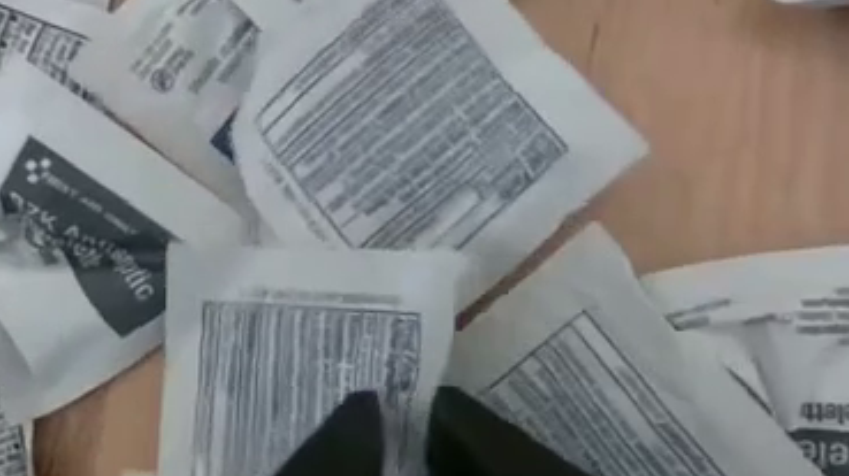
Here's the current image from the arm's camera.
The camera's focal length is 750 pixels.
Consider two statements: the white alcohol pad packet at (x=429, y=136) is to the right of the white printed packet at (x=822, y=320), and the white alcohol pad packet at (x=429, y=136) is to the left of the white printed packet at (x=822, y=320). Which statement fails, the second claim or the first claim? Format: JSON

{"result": "the first claim"}

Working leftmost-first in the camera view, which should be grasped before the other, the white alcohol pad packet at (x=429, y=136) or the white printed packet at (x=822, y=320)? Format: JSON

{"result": "the white alcohol pad packet"}

